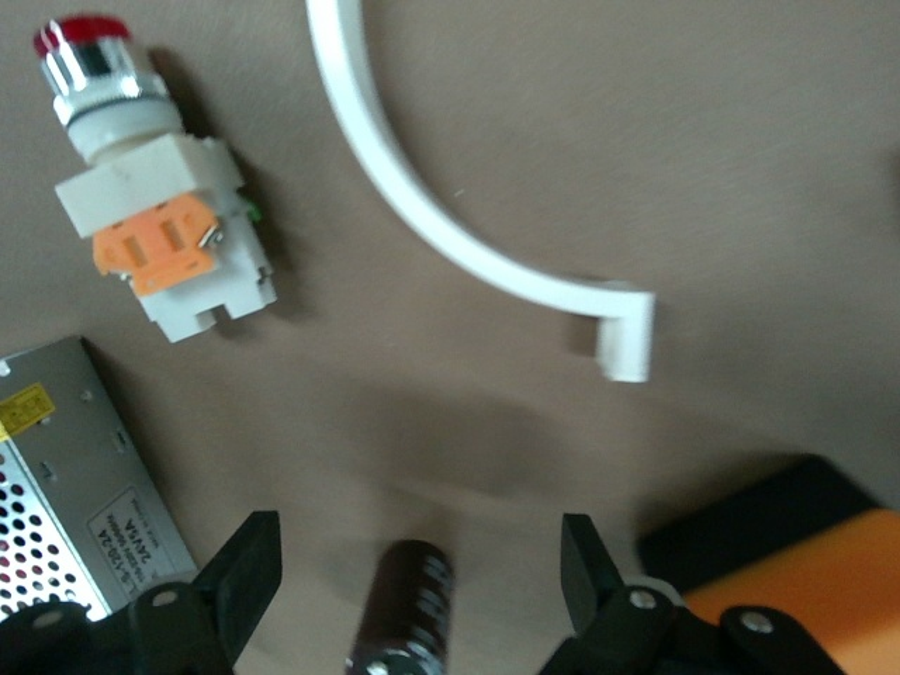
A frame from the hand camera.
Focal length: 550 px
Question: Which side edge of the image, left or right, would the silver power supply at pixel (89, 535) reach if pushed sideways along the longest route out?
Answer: Right.

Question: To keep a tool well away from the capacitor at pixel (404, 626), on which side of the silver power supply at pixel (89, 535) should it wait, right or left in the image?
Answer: Left.

